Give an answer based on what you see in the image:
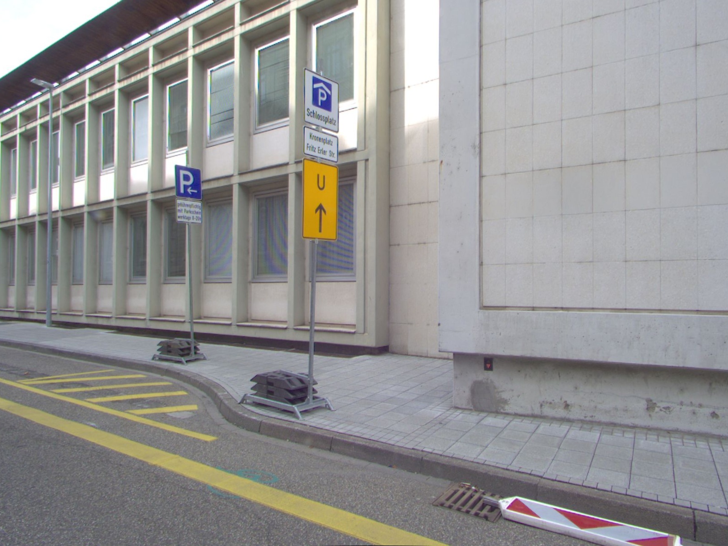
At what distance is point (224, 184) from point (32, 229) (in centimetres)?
1276

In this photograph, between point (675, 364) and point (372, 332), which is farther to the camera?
point (372, 332)

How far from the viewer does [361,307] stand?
9.31 metres

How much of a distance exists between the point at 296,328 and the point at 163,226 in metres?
6.51

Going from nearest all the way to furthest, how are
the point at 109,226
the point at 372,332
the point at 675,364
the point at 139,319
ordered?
the point at 675,364
the point at 372,332
the point at 139,319
the point at 109,226

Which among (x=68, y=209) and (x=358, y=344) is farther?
(x=68, y=209)

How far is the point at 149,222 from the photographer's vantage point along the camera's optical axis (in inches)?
542

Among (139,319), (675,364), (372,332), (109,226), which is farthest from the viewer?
(109,226)

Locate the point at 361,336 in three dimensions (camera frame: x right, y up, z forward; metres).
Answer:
(-0.04, -1.28, 9.27)

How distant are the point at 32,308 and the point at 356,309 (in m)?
16.1

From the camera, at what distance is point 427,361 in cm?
867

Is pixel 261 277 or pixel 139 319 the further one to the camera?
pixel 139 319

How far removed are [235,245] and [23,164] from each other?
14.1 metres

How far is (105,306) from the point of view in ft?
51.5

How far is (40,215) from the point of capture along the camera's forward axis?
714 inches

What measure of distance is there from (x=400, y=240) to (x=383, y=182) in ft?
3.99

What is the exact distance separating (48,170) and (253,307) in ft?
42.1

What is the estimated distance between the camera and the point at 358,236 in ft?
30.8

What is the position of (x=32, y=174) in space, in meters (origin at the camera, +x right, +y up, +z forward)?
(-14.16, 4.03, 19.53)

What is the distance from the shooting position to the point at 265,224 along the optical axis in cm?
1191

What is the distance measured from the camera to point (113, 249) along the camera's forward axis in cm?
1571

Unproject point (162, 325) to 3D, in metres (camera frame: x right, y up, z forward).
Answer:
(-5.89, -1.48, 13.22)

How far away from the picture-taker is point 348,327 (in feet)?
32.3
